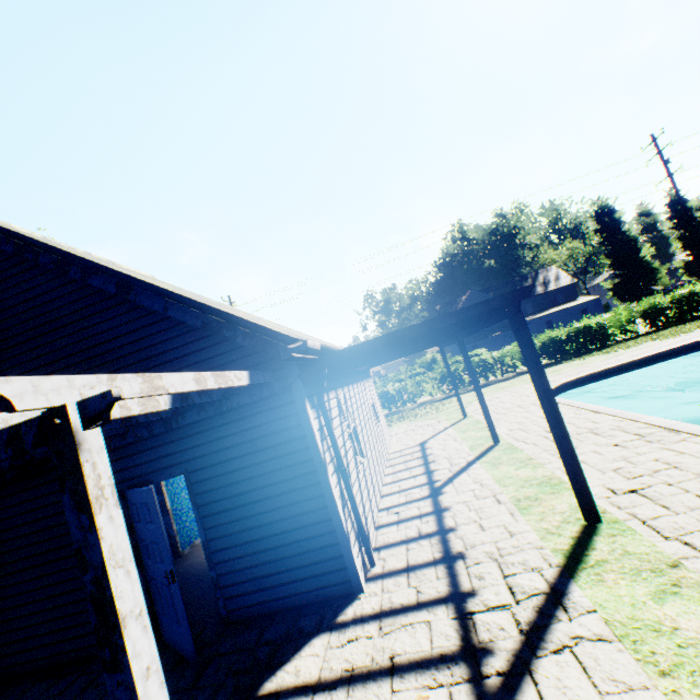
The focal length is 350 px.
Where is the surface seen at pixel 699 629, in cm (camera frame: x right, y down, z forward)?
(274, 219, 275)

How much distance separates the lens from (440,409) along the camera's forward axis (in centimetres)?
1806

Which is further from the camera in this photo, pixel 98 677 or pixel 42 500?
pixel 42 500

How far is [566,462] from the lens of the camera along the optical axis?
15.0 ft

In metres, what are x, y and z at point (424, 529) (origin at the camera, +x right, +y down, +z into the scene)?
(1.24, 2.98, 5.80)

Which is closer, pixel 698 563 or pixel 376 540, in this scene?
pixel 698 563

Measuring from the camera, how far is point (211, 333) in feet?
16.9

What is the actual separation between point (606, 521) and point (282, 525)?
4.24m

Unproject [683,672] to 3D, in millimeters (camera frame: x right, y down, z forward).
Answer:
(2370, 2292, 2490)

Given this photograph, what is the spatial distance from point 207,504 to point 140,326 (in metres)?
2.85

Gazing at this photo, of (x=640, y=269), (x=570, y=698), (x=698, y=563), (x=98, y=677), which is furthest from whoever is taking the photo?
(x=640, y=269)

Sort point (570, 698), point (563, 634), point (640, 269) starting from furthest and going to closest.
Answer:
point (640, 269), point (563, 634), point (570, 698)

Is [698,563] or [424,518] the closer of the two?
[698,563]

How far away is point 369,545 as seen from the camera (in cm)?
523

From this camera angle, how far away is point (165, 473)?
5.17 metres

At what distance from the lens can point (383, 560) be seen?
5281 mm

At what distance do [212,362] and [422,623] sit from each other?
13.6 feet

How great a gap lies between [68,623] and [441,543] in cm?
576

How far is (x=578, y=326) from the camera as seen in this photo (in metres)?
21.2

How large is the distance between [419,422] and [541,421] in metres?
6.82

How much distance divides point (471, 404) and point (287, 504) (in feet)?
44.0

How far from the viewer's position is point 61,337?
555 centimetres

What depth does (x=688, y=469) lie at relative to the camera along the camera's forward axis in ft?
16.5
